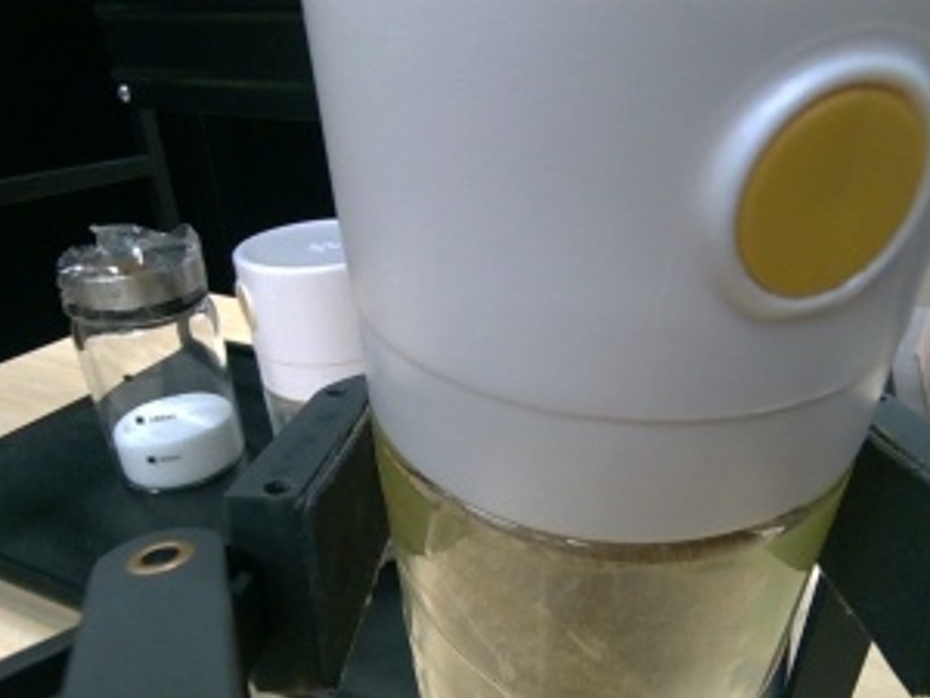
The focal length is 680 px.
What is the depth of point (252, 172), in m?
1.335
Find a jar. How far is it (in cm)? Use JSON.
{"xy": [137, 305], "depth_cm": 27.5}
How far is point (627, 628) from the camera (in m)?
0.060
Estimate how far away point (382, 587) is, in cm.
26.5
